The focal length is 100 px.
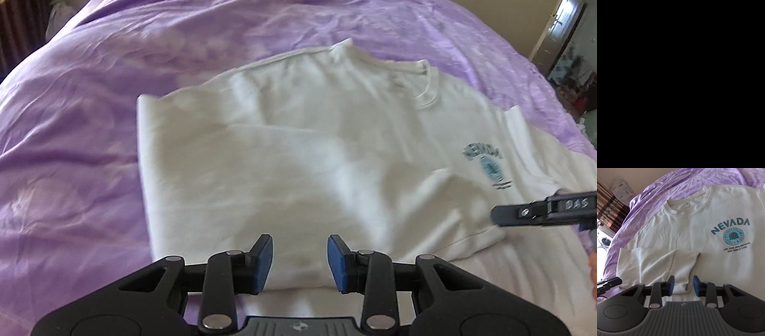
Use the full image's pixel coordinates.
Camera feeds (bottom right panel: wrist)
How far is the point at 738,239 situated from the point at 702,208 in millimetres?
145

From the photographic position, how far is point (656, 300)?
62mm

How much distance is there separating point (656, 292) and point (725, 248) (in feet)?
0.512

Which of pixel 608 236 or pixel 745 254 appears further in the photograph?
pixel 608 236

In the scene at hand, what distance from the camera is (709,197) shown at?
0.263m

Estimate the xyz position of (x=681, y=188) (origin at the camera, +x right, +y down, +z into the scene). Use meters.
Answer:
(0.002, -0.304, 0.390)

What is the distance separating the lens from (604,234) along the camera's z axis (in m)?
1.557

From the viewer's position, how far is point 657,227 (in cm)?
32.4

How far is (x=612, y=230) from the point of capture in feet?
4.174

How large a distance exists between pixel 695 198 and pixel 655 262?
25.0 centimetres

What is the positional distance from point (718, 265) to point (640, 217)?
43.8cm

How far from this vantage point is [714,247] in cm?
19.3

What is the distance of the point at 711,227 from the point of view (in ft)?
0.725

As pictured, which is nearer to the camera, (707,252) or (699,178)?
(707,252)

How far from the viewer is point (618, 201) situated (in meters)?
1.363

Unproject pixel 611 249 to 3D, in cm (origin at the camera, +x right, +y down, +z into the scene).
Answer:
(-40.3, -1.6, 45.4)

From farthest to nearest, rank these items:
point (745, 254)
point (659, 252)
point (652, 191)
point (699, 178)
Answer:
point (652, 191)
point (699, 178)
point (659, 252)
point (745, 254)
